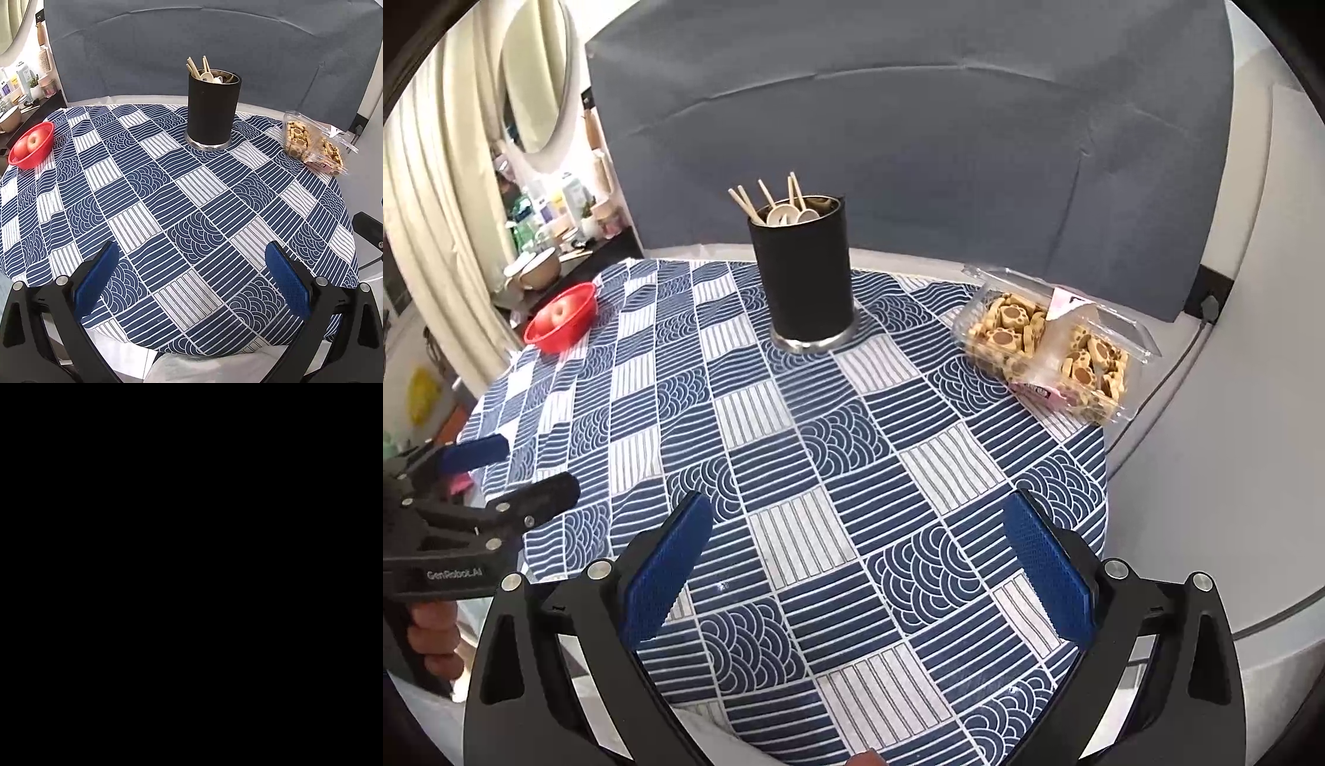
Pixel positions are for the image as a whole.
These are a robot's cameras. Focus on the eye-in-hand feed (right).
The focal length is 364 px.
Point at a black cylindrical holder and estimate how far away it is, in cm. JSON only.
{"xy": [806, 271], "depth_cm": 35.8}
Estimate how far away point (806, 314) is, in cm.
40.0
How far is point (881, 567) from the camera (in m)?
0.258
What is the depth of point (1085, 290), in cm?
45.6
